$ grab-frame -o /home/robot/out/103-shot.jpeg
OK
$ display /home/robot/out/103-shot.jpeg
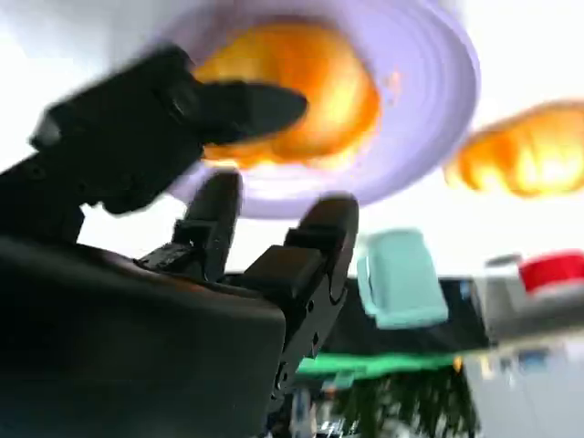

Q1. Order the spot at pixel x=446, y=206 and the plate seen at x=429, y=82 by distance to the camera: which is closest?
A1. the plate seen at x=429, y=82

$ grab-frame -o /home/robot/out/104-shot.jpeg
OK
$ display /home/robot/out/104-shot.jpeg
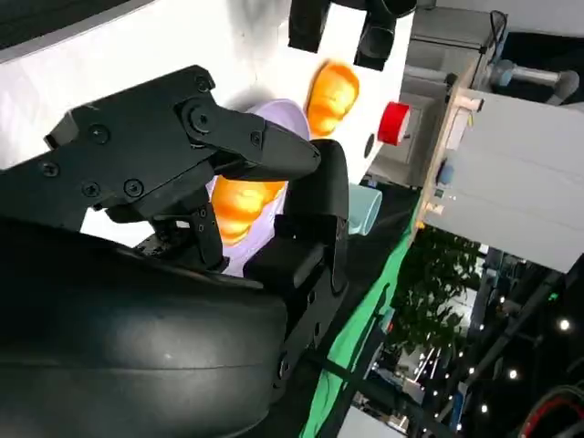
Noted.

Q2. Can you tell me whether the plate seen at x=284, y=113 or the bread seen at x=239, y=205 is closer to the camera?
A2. the bread

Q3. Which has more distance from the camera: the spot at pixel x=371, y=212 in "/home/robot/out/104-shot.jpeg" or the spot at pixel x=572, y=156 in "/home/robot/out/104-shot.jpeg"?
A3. the spot at pixel x=572, y=156 in "/home/robot/out/104-shot.jpeg"

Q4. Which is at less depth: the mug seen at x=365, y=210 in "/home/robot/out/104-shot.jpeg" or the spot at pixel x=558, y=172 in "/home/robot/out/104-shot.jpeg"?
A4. the mug seen at x=365, y=210 in "/home/robot/out/104-shot.jpeg"

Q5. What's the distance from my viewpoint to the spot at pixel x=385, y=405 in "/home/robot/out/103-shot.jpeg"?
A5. ~3.760 meters

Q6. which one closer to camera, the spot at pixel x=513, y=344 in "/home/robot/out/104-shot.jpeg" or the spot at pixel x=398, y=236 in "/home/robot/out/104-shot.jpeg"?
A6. the spot at pixel x=398, y=236 in "/home/robot/out/104-shot.jpeg"

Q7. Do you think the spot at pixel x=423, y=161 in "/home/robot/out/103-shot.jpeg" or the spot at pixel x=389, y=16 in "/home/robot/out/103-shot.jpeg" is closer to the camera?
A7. the spot at pixel x=389, y=16 in "/home/robot/out/103-shot.jpeg"

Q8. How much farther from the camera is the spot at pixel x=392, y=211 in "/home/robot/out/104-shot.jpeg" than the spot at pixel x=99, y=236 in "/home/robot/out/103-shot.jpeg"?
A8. 0.815 meters

